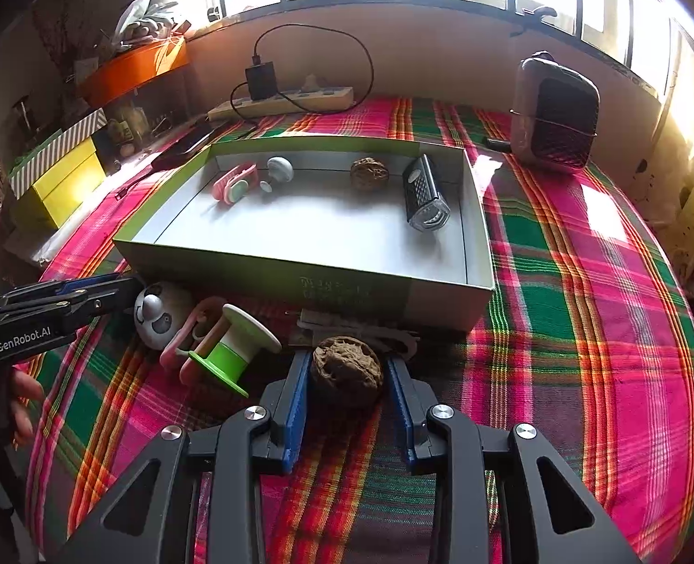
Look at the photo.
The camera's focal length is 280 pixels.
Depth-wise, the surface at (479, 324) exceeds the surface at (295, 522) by 5.4 cm.
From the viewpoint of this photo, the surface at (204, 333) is 13.1 cm away.
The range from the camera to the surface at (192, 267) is 14.8 cm.
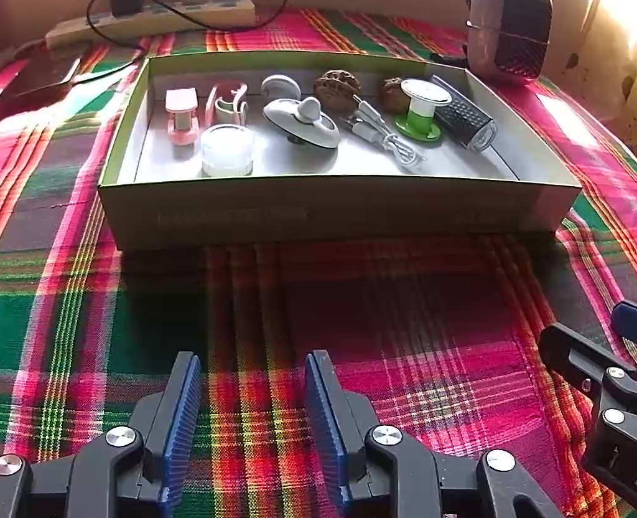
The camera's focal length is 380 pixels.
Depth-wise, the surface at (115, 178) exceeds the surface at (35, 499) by 9.1 cm.
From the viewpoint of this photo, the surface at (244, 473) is 10.3 cm away.
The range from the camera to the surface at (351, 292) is 15.5 cm.
